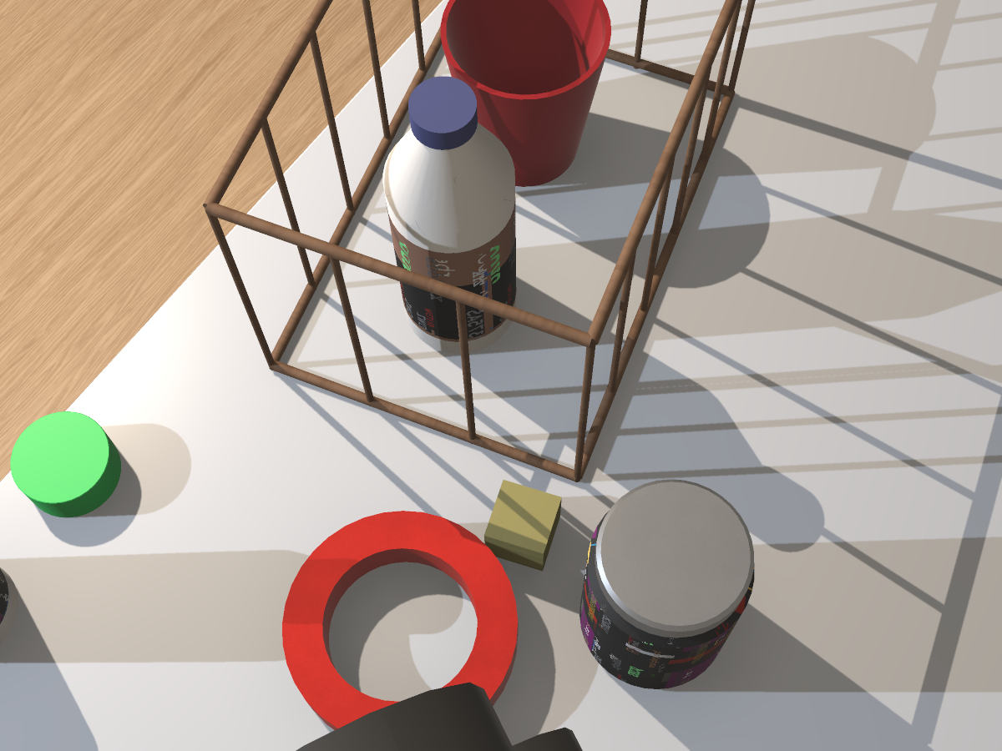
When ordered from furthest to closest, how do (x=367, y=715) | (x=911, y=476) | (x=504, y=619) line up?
(x=911, y=476) → (x=504, y=619) → (x=367, y=715)

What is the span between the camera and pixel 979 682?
26.49 inches

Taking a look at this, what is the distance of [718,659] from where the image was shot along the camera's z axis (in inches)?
26.75

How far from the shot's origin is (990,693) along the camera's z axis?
67.1 cm

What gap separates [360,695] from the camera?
25.62 inches

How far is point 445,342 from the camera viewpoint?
2.428 ft

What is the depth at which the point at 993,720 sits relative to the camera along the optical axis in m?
0.67

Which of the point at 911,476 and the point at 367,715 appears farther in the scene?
the point at 911,476

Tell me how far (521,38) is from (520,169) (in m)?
0.07

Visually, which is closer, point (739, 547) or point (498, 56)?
point (739, 547)

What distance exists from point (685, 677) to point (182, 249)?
3.662 ft

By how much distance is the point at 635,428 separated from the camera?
731 millimetres

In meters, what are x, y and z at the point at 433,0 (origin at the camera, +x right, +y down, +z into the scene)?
(-0.088, -0.489, 1.770)

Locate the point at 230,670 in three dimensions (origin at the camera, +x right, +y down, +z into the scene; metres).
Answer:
(-0.135, 0.148, 0.681)

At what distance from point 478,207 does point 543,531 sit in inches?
6.54

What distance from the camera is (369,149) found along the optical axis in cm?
80.7

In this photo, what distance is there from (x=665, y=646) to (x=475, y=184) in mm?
223
